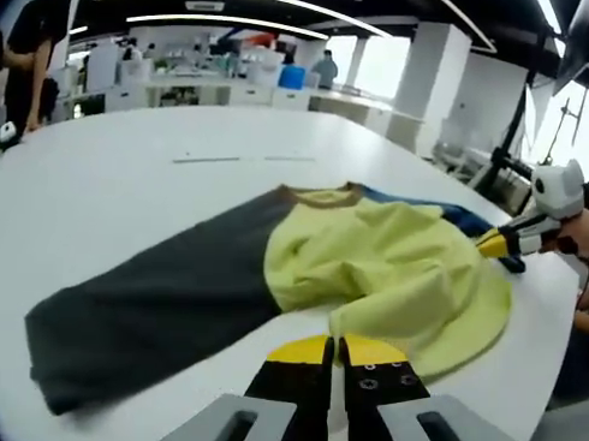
Q1. is the point at (x=289, y=76) nearer to camera compared to the point at (x=428, y=79)
Answer yes or no.
A1. Yes.

Q2. Find out if the point at (x=434, y=108) is farther than 5 m from the camera
Answer yes or no.
A2. No.

Q3. what depth is the point at (x=530, y=281) at
A3. 0.26 m.

Q4. Roughly how far is the point at (x=289, y=76) from the point at (x=428, y=79) in the actual scene?
A4. 2.48 m.

